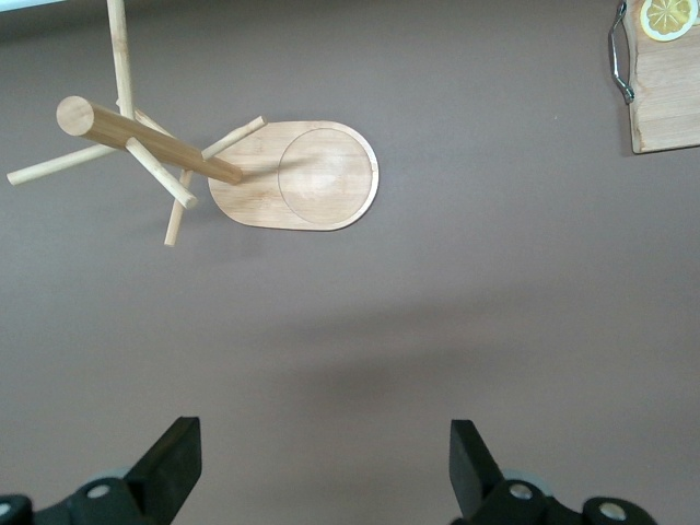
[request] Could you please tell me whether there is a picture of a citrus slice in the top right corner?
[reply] Yes, a yellow citrus slice can be seen in the top right corner.
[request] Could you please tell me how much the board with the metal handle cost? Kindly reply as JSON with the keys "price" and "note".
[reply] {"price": null, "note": "The photo does not show what the board cost, so I can't tell."}
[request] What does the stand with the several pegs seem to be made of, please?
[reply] Light-coloured wood.
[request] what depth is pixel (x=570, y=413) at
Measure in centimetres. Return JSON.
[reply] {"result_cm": 55.1}
